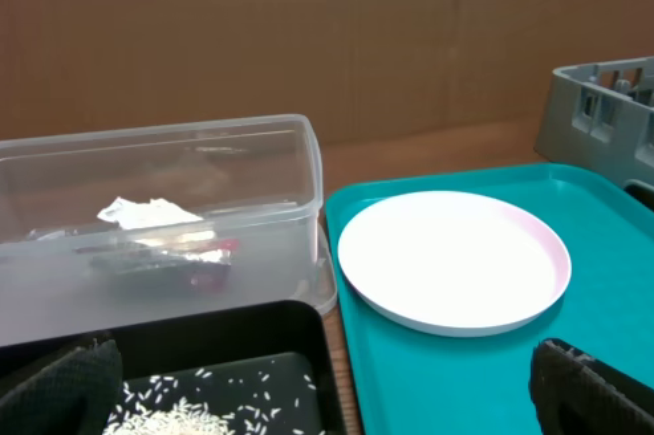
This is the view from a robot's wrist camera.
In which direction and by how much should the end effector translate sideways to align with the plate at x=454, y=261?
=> To line the gripper up with the plate, it needs to move 0.109 metres right.
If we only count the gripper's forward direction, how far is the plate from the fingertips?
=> The gripper's remaining advance to be level with the plate is 0.241 metres.
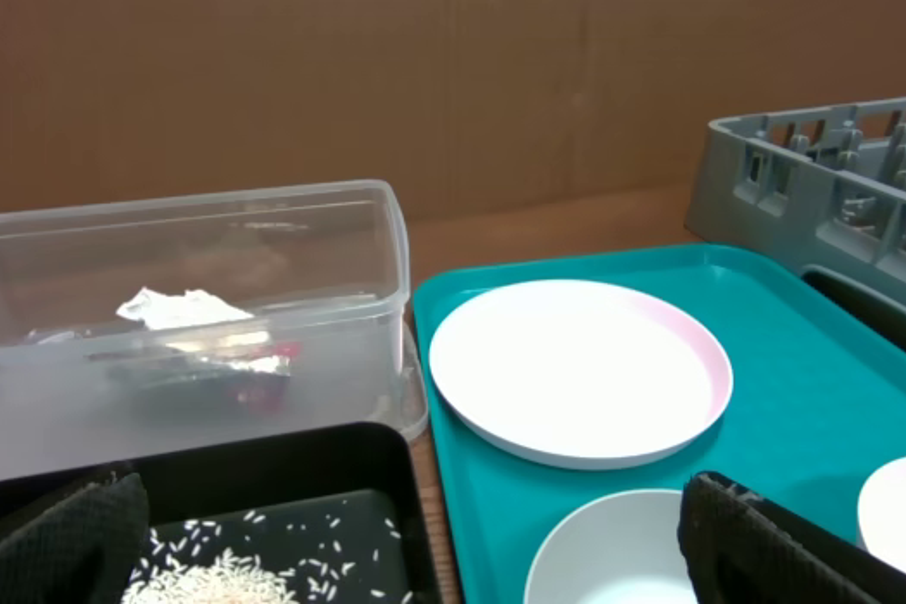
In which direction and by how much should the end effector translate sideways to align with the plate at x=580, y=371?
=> To line the gripper up with the plate at x=580, y=371, it needs to move 0.109 metres right.
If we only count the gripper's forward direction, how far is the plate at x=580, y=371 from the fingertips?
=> The gripper's remaining advance to be level with the plate at x=580, y=371 is 0.241 metres.
